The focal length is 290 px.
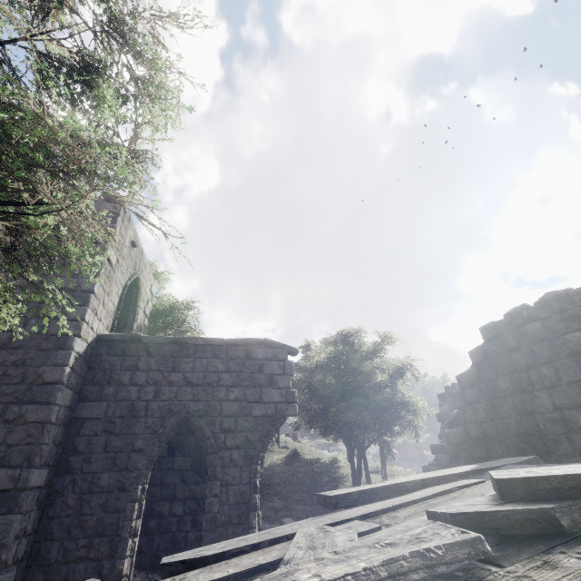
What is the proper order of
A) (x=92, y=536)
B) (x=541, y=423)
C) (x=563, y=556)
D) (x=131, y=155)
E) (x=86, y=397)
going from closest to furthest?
(x=563, y=556) → (x=131, y=155) → (x=541, y=423) → (x=92, y=536) → (x=86, y=397)

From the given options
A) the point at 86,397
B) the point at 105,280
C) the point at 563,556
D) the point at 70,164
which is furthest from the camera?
the point at 105,280

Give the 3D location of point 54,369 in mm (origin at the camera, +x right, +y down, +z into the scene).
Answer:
(-5648, 1904, 6965)

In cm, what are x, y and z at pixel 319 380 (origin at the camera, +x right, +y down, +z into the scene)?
(157, 496, 1595)

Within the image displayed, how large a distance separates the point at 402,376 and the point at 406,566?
18.6 meters

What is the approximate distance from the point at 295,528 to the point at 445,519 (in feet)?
4.80

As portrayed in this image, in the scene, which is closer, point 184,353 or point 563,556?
point 563,556

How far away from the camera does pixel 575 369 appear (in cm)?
548

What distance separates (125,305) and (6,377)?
17.5ft

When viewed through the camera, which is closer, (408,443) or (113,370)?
(113,370)

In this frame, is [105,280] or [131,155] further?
[105,280]

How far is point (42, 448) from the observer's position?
20.8ft

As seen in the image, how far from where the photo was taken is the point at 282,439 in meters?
44.8

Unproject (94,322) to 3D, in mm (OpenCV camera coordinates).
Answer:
(-5656, 932, 8398)

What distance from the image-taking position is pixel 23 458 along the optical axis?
6109mm

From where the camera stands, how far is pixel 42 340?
726cm

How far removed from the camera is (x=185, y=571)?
223 centimetres

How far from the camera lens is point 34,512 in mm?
6238

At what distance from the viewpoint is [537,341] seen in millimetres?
6164

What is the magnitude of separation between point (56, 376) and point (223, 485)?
16.1 feet

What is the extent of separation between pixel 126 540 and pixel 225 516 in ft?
7.25

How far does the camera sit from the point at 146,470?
292 inches

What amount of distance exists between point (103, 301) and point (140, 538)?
23.8 feet
